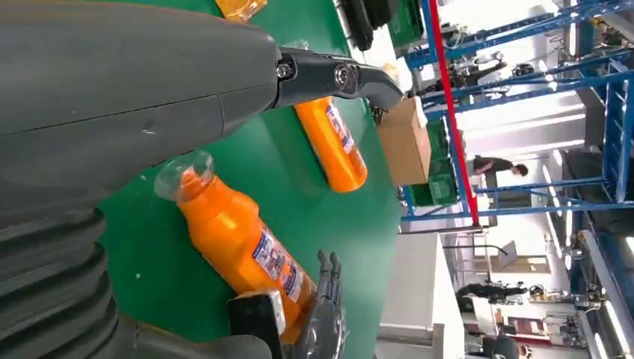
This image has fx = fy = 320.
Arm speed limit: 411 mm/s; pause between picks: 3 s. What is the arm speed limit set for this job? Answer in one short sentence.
The arm speed limit is 411 mm/s.
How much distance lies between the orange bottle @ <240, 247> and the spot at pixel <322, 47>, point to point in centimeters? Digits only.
53.2
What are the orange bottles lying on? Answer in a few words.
A green work surface.
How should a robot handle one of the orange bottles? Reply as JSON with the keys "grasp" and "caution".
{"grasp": "close the fingers around the middle of the body", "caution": "grip firmly but do not squeeze hard, as it may dent or slip"}
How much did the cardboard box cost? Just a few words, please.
Can't tell from the photo.
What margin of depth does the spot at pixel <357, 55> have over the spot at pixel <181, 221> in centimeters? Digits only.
54.2
